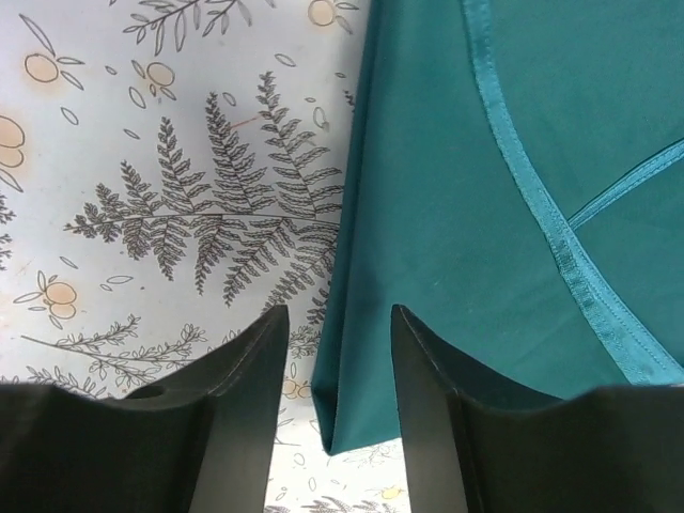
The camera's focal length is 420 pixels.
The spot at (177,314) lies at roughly 17.4 centimetres from the camera.
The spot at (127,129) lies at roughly 13.9 centimetres from the camera.
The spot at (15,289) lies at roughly 15.4 centimetres from the camera.
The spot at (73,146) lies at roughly 13.7 centimetres from the camera.
